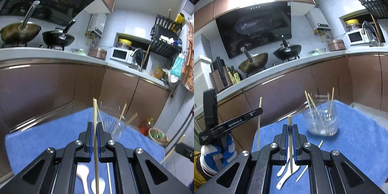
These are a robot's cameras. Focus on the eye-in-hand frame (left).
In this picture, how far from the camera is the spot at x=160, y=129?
Depth: 870 mm.

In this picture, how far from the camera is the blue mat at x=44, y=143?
Depth: 279 mm.

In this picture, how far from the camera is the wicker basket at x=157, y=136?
Depth: 683 mm.

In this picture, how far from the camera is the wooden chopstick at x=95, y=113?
Depth: 132 mm.

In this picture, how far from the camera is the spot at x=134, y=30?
Depth: 1285 mm.

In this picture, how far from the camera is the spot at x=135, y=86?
Depth: 1061 mm.

